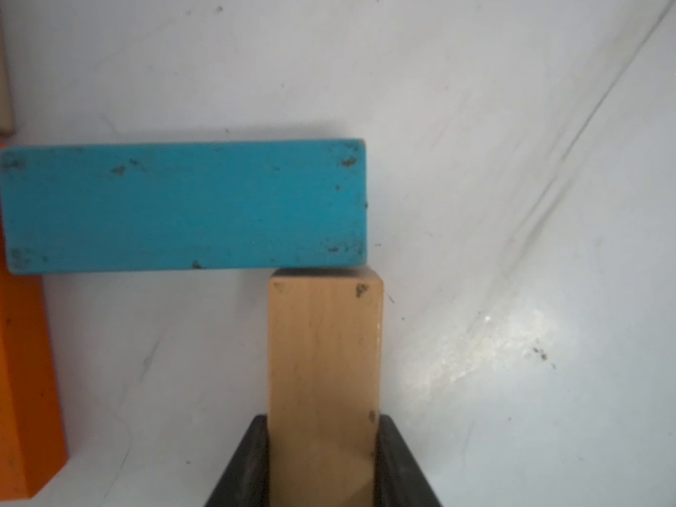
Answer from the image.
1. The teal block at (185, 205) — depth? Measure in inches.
Roughly 3.1 in.
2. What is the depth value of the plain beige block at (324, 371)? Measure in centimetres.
Roughly 7.7 cm.
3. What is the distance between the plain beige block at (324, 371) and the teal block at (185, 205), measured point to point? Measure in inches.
Roughly 2.0 in.
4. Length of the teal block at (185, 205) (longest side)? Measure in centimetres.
Roughly 8.8 cm.
